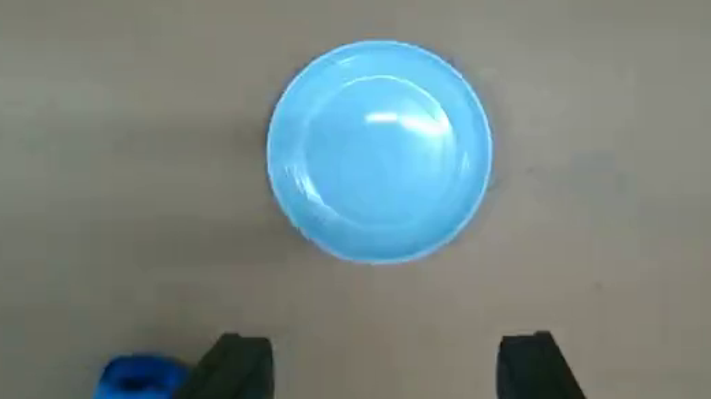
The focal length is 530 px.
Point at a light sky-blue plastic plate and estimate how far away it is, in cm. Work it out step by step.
Location: (380, 137)
Edges: (267, 152), (491, 152)
Span in pixels = 491 - 267 = 224 px
True span ≈ 19.9 cm
Depth = focal length * true span / span in pixels = 530 * 19.9 / 224 = 47.1 cm
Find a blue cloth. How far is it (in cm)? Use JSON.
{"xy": [137, 383], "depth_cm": 46.0}
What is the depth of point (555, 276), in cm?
52.2
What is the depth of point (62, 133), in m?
0.466
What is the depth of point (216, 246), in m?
0.488
